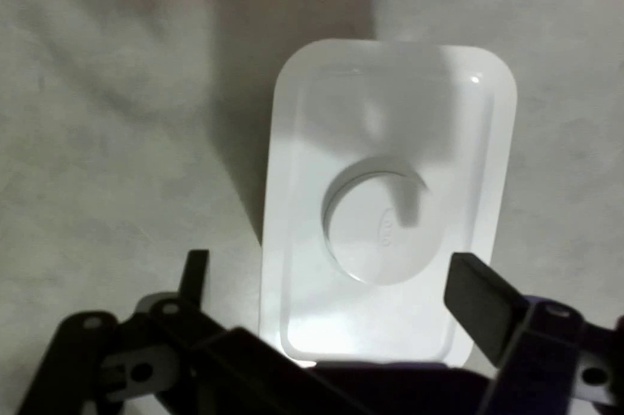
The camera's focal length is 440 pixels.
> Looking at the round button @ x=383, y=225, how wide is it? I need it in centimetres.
Approximately 5.1 centimetres
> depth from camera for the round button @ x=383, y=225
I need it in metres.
Approximately 0.197 metres
